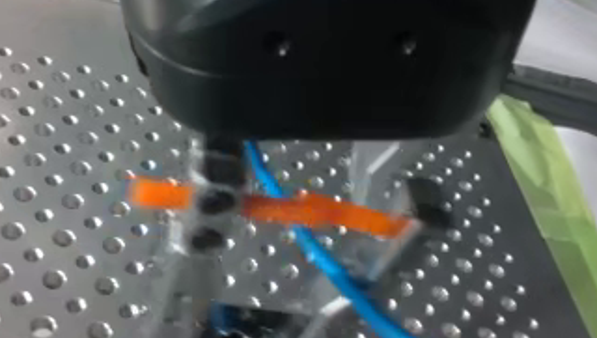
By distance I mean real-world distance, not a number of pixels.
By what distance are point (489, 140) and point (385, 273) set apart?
34.3 cm

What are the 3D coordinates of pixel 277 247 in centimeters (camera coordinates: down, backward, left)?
(3.7, -26.9, 1.0)

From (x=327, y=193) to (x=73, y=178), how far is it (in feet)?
0.424

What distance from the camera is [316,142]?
1.083 ft

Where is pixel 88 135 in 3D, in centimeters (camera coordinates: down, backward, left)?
(-1.7, -27.5, 10.3)

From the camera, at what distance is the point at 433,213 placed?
0.225 ft

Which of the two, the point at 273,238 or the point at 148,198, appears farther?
the point at 273,238

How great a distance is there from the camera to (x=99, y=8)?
0.343 m

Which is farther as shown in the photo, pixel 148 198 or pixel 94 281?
pixel 94 281

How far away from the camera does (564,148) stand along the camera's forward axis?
1.348 feet

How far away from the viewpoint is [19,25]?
0.309 metres

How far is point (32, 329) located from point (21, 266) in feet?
0.089

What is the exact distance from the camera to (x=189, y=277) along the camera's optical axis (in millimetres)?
72

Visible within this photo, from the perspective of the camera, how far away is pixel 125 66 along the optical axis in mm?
316

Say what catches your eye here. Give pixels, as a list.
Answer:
- blue cable (368,309)

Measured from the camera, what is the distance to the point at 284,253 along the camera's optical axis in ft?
0.879

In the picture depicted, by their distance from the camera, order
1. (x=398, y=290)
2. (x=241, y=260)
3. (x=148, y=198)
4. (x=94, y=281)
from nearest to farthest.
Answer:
(x=148, y=198), (x=94, y=281), (x=241, y=260), (x=398, y=290)

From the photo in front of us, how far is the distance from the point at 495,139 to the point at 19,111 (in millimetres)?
299
